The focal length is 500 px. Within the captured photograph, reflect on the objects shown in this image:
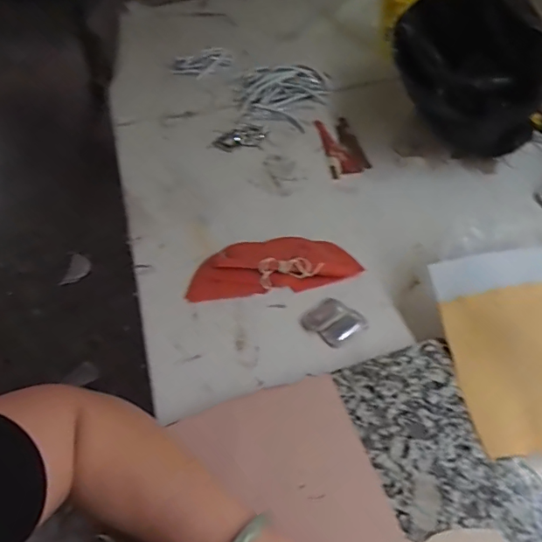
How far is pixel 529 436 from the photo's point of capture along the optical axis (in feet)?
1.384

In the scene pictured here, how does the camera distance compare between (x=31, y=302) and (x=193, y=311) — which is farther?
(x=31, y=302)

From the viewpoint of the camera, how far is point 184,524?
13.42 inches

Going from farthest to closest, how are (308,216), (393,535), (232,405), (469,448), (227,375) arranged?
(308,216) → (227,375) → (232,405) → (469,448) → (393,535)

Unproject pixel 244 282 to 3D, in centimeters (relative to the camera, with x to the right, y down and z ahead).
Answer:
(-3.1, 1.4, 57.2)

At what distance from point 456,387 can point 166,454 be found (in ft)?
0.859

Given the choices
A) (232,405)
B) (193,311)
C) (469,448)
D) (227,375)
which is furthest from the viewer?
(193,311)

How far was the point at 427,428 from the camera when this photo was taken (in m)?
0.429

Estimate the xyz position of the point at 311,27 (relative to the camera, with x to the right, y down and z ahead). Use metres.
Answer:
(0.086, -0.514, 1.047)

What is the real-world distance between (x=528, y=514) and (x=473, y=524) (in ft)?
0.142

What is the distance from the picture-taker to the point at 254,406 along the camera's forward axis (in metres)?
0.452

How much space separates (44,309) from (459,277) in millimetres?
1312

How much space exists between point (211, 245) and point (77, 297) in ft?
3.488

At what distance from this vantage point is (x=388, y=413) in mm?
442

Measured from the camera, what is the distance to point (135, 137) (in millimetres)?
776

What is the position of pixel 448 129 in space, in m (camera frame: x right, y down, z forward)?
(0.225, -0.178, 0.627)

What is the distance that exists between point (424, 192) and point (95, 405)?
0.497 metres

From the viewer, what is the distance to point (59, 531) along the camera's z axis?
1.025 metres

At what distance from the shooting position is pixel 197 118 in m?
0.816

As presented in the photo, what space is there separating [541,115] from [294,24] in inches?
28.19

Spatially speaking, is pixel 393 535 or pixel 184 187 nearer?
pixel 393 535

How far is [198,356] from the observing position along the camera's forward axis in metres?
0.519

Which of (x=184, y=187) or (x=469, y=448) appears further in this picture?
(x=184, y=187)
